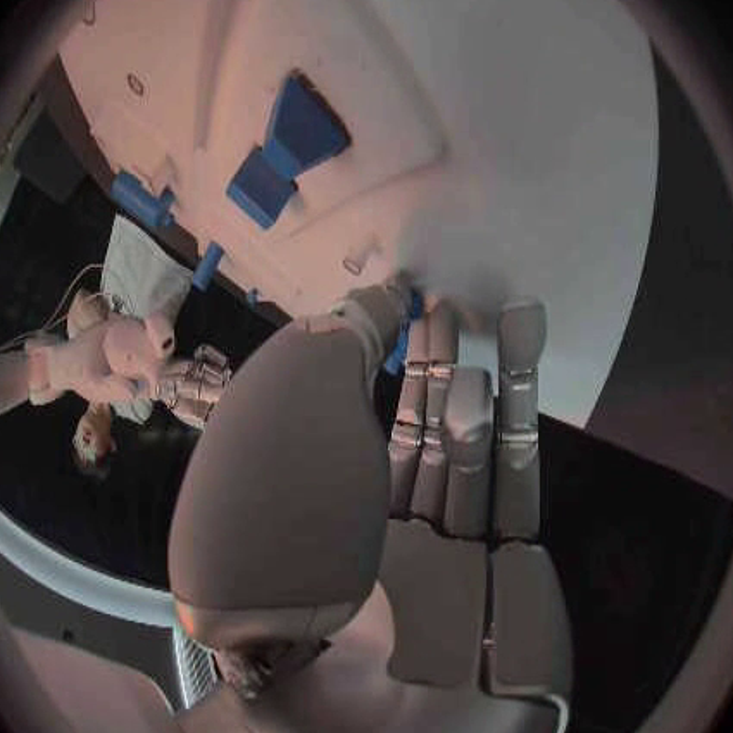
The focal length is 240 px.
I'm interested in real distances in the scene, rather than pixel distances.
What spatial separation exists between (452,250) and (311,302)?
18.1 centimetres

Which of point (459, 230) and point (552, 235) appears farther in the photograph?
point (459, 230)

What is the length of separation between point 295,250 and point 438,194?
11.2 cm

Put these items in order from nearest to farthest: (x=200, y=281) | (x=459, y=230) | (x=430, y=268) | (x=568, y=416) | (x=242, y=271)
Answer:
(x=459, y=230) < (x=430, y=268) < (x=568, y=416) < (x=200, y=281) < (x=242, y=271)

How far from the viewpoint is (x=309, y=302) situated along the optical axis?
242 millimetres

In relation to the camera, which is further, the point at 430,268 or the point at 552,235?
the point at 430,268

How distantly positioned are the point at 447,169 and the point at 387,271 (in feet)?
0.208

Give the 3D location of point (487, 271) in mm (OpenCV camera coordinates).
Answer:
(47, -30, 82)

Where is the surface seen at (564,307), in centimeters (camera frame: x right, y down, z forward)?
(7.6, -1.9, 7.0)

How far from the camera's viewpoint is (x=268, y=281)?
238 mm

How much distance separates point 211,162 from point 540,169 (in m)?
0.147

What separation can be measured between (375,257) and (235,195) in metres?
0.069

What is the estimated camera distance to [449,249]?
8.4cm

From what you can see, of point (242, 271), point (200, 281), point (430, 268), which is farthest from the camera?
point (242, 271)

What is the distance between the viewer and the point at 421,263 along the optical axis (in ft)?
0.326

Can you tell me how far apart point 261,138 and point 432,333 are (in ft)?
0.331

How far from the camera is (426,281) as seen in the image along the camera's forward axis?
109 mm

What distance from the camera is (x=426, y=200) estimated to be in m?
0.070

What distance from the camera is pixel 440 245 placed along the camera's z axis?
84 millimetres

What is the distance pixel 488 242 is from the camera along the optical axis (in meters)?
0.070

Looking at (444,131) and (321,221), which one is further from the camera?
(321,221)

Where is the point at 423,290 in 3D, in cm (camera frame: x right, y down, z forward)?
(2.9, -3.1, 11.7)

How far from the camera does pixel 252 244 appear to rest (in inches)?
6.69
